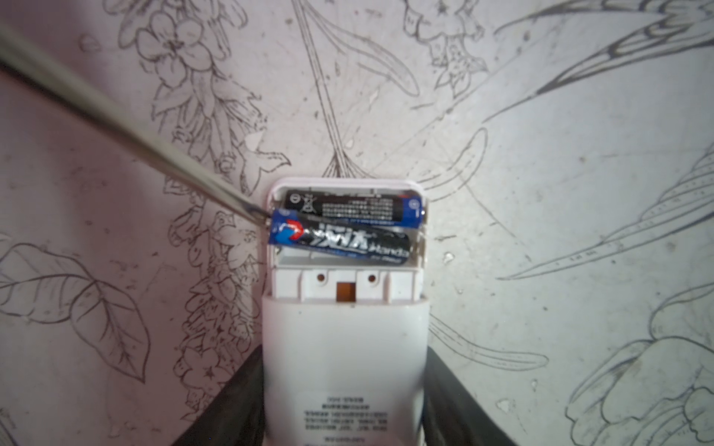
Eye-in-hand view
**Next, the distance between the surface at (160, 214) and the surface at (331, 138).
Options: 121 mm | 34 mm | 65 mm**
65 mm

**At what distance from the camera does the surface at (331, 138) appear?
Options: 85 mm | 44 mm**
85 mm

**distance the surface at (464, 129) and the surface at (541, 191)
Options: 49 mm | 25 mm | 35 mm | 69 mm**
35 mm

**what is distance of the surface at (513, 109) to the camera
Options: 22 mm | 34 mm | 85 mm | 54 mm**
85 mm

**Let me check the distance from the surface at (513, 109) to the surface at (289, 293).
Options: 161 mm | 277 mm | 477 mm | 93 mm**
93 mm

**how far away is the surface at (289, 293) from the camera in this shot
Options: 78 mm | 46 mm**
78 mm

